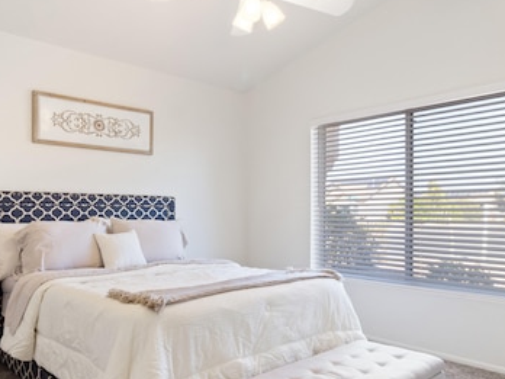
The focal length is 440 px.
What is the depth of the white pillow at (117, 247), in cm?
330.1
